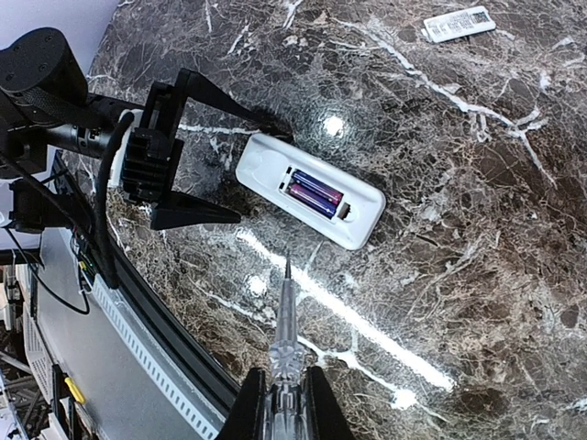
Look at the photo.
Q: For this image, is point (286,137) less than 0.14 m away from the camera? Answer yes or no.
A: No
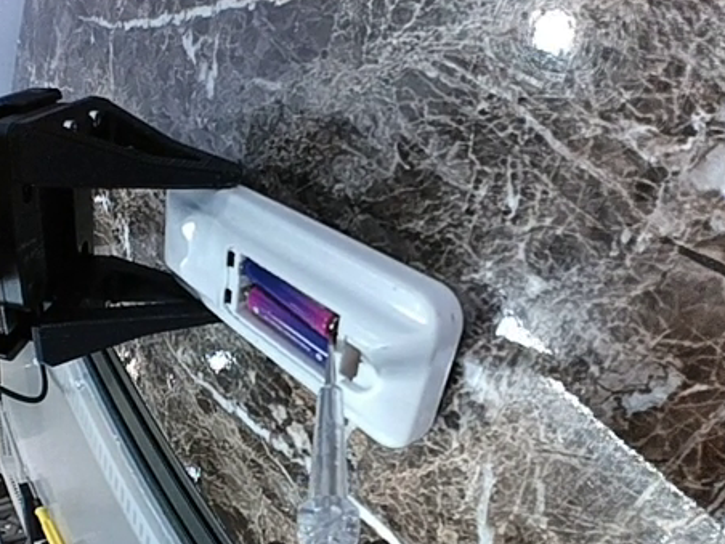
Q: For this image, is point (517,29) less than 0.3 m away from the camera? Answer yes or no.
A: Yes
